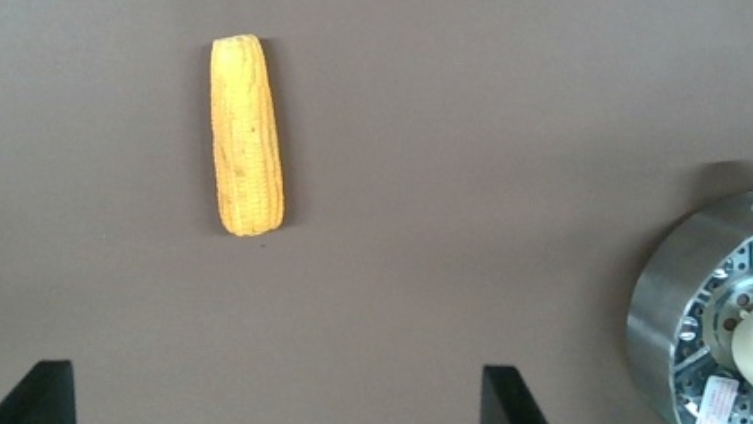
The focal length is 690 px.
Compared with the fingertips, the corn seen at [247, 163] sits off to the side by 4.8 cm left.
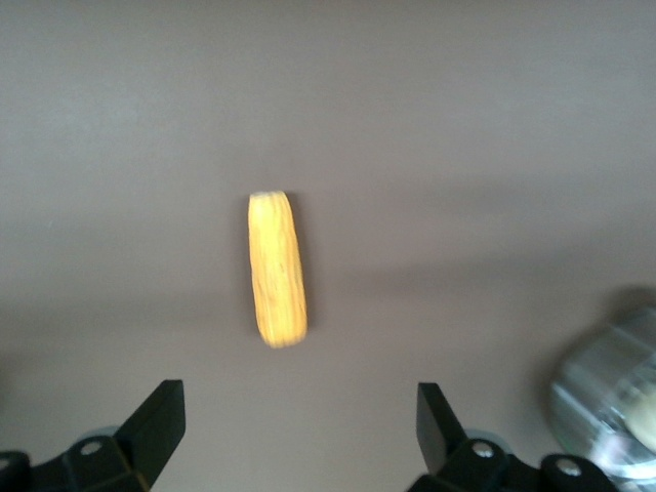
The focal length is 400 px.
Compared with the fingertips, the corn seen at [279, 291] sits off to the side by 3.7 cm left.
